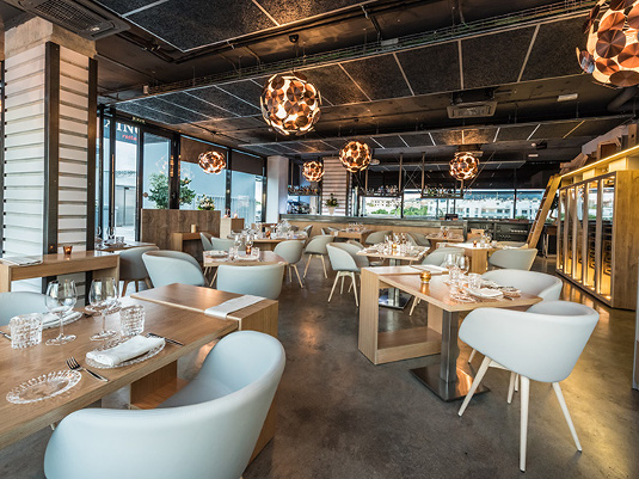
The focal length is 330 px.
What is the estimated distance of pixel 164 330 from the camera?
1584 millimetres

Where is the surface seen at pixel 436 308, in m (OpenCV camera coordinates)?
(1.33, 0.79, 3.75)

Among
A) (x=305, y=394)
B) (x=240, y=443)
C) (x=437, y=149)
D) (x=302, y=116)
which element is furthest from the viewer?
(x=437, y=149)

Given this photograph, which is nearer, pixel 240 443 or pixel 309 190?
pixel 240 443

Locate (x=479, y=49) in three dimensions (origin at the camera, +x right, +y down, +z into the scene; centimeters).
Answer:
(197, -234, 407)

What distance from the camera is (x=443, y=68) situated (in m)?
4.59

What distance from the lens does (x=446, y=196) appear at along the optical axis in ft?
44.4

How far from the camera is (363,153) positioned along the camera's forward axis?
722 centimetres

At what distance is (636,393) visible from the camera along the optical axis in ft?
9.29

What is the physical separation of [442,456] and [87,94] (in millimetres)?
5453

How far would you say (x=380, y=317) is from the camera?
464 cm

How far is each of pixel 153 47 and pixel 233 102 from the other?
1.72m

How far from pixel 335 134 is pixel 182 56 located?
528 centimetres

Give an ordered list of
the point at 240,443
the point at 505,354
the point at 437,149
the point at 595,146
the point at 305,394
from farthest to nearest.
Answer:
the point at 437,149, the point at 595,146, the point at 305,394, the point at 505,354, the point at 240,443

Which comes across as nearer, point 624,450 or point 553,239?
point 624,450

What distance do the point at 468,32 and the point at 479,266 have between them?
3992 mm

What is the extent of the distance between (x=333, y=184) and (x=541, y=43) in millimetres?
9636

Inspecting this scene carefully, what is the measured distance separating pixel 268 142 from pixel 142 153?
3.57m

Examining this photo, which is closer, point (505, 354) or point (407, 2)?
point (505, 354)

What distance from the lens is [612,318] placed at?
16.4ft

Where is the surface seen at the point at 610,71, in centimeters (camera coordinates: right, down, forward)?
(185, -107, 212)

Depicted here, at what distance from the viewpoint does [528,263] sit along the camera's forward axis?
563 cm

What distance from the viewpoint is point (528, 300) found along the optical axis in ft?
8.03
